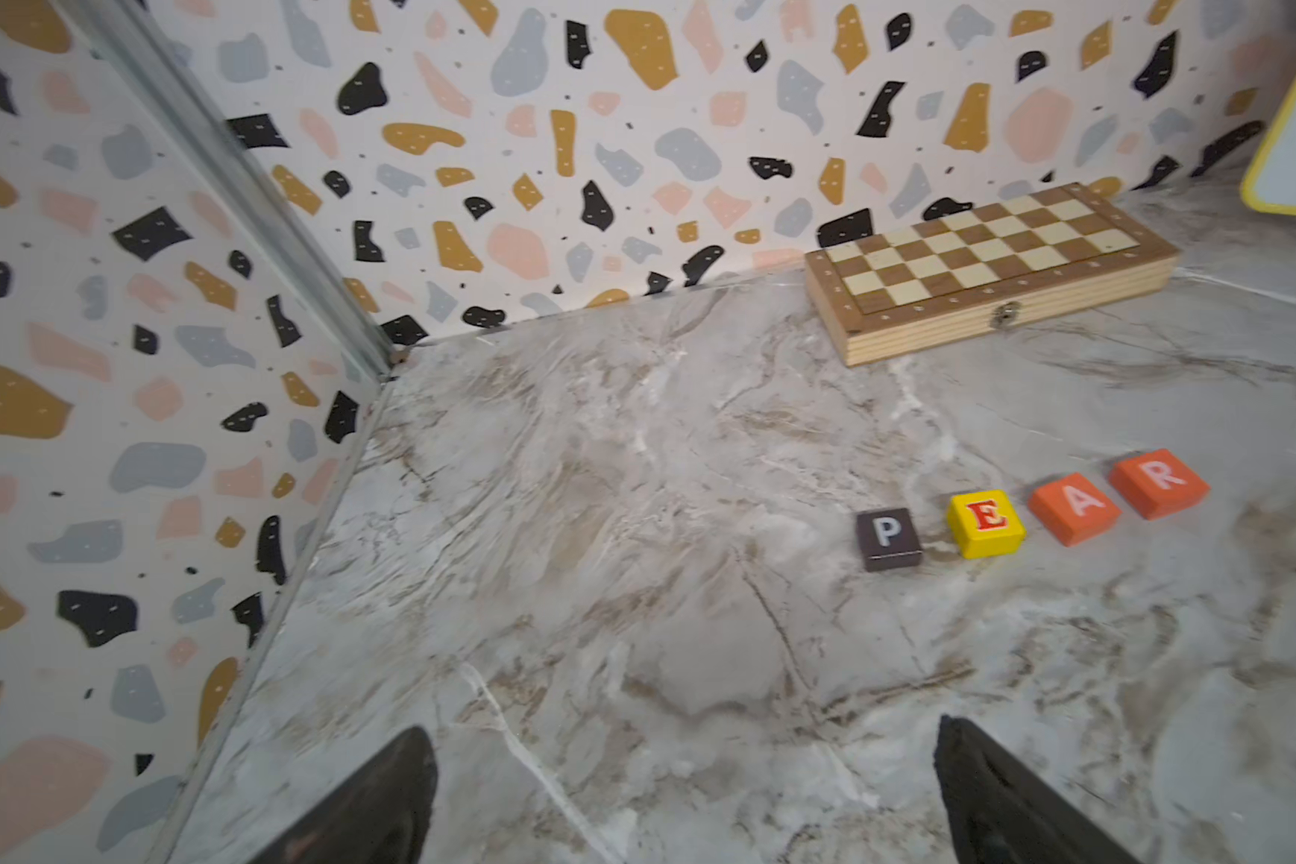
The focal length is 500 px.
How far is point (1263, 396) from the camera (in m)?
0.312
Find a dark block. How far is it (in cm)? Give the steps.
Pixel: (889, 545)
Opposite edges: (884, 509), (893, 568)
Size in pixels = sqrt((893 - 884)**2 + (568 - 509)**2) = 60 px
True size ~ 3.2 cm
Depth = focal length * true size / size in pixels = 500 * 3.2 / 60 = 26.7 cm
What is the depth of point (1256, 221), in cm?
40.6
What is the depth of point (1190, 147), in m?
0.472
